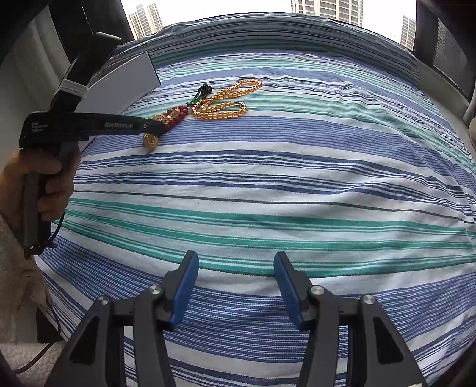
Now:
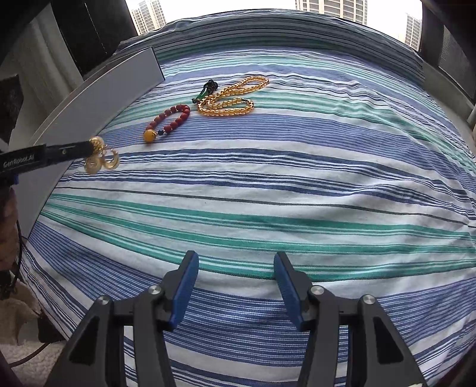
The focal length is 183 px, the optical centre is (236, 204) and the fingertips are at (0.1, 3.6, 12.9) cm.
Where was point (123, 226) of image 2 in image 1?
[120, 227]
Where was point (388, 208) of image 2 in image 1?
[380, 205]
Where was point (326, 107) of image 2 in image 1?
[318, 108]
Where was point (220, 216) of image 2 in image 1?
[212, 215]
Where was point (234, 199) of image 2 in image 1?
[227, 198]
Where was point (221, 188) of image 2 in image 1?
[214, 188]
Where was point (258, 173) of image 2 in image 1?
[249, 173]
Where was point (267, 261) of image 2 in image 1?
[258, 258]
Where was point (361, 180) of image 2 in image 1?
[352, 178]
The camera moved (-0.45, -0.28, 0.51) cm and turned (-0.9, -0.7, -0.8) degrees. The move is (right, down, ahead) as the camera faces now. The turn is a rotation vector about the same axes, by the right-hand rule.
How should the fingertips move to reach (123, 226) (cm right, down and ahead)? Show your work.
In image 1: (120, 227)
Lens distortion: too large to triangulate
Depth by eye ~ 15.4 cm
Right of the camera ~ -11.1 cm
Down from the camera ~ 2.2 cm
Offset = (right, down, depth) - fingertips = (-11.1, 2.2, 15.4) - (0.1, 3.6, 12.9) = (-11.2, -1.4, 2.5) cm
Between the fingers? no
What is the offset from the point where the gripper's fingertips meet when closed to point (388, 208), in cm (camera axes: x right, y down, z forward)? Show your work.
In image 1: (380, 205)
Lens distortion: too large to triangulate
Depth by eye ~ 12.7 cm
Right of the camera ~ 14.2 cm
Down from the camera ~ 0.4 cm
Offset = (right, down, depth) - fingertips = (14.2, 0.4, 12.7) - (0.1, 3.6, 12.9) = (14.1, -3.2, -0.2) cm
Between the fingers? no
